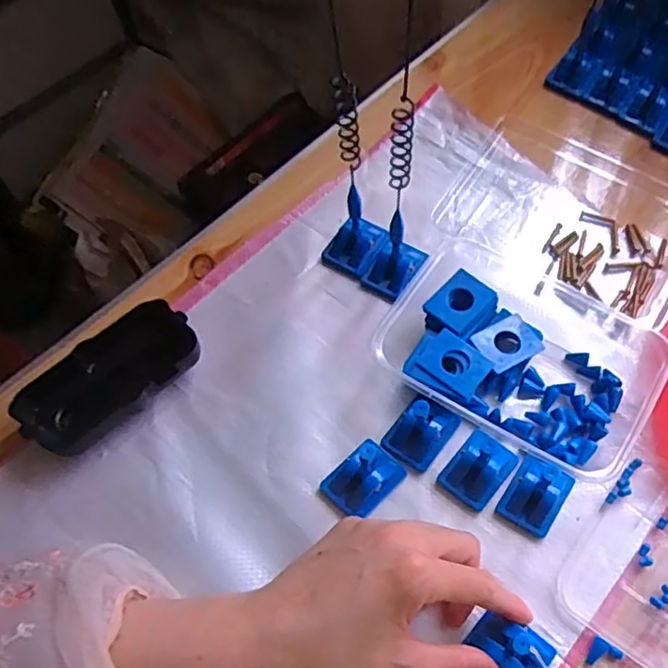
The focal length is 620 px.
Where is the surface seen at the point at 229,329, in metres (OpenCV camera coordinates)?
(-0.066, 0.000, 0.433)

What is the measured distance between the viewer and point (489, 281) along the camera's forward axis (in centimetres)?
43.8

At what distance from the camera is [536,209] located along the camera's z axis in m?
0.475

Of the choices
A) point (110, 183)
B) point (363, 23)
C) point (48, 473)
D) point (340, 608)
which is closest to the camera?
point (340, 608)

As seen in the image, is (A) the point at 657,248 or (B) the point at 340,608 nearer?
(B) the point at 340,608

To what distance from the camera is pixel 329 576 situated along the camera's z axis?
0.290 metres

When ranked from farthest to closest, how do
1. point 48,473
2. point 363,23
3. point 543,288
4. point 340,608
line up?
point 363,23 → point 543,288 → point 48,473 → point 340,608

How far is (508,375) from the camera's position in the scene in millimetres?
393

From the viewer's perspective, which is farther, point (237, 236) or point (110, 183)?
point (110, 183)

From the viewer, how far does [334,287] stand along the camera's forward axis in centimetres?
45.1

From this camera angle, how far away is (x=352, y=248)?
0.452m

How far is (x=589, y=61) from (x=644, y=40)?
0.172ft

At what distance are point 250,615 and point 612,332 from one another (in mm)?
302

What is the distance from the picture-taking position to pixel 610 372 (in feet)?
1.288

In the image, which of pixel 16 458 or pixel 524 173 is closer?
pixel 16 458

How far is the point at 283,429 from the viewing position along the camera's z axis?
0.395m

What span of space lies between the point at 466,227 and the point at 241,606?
12.13 inches

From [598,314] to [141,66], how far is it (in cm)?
96.5

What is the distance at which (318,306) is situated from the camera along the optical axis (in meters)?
0.442

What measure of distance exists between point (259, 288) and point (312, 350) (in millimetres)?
63

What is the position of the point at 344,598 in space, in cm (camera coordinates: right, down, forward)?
(0.5, 12.6, 27.9)

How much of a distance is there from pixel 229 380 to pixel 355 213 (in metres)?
0.139

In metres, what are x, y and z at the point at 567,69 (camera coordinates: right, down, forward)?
(0.201, -0.220, 0.544)
